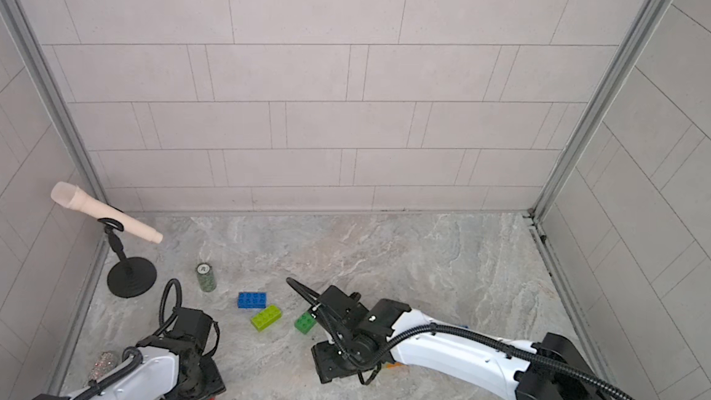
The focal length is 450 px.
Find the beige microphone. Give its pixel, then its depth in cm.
(70, 195), 84.3 cm
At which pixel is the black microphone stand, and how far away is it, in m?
(131, 277), 1.057 m
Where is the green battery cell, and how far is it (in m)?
(205, 272), 1.011 m
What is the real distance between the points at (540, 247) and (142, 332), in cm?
99.2
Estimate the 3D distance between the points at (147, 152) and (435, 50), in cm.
69.0
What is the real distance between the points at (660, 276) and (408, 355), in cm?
59.9
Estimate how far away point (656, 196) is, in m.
0.850
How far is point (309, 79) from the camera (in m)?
0.961
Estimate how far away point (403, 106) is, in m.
1.011
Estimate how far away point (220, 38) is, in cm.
90.0
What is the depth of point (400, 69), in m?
0.945
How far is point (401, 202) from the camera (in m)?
1.235
